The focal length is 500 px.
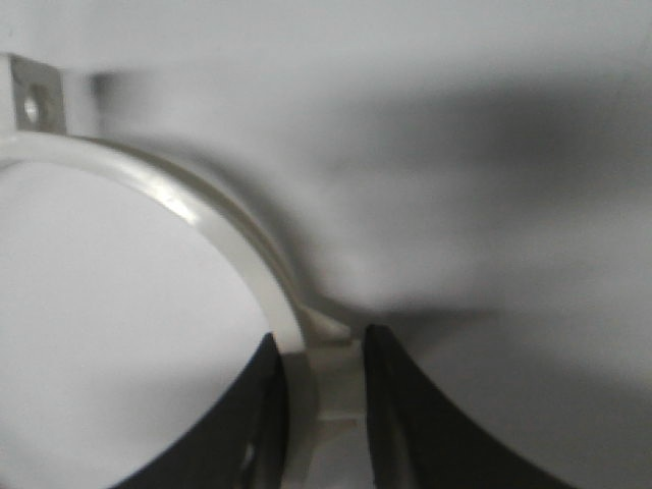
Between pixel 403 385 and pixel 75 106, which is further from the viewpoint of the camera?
pixel 75 106

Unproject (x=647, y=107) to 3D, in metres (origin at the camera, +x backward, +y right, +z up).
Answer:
(-0.115, 0.074, 0.028)

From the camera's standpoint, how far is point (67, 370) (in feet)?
0.460

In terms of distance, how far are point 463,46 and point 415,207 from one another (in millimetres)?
39

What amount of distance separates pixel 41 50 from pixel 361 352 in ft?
0.363

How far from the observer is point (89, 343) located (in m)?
0.138

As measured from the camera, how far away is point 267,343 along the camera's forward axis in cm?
10.3

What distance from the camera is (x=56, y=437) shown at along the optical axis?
0.143 metres

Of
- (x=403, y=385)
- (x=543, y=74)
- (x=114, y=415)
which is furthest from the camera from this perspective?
(x=114, y=415)

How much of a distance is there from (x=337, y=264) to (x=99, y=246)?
0.064m

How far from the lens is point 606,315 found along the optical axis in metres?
0.121

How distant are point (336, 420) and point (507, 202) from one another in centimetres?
6.4

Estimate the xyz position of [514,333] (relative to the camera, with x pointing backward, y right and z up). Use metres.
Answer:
(-0.124, 0.047, -0.025)

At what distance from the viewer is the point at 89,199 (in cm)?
13.3

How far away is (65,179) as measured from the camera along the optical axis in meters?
0.133

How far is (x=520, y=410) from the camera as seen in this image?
0.126m

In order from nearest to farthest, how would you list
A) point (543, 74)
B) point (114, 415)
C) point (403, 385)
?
point (403, 385), point (543, 74), point (114, 415)

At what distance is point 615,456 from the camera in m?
0.124

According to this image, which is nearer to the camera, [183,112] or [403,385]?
[403,385]

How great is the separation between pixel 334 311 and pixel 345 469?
4.2 cm

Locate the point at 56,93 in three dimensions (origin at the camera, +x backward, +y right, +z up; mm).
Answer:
(-114, -60, 31)

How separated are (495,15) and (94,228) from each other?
0.113 m
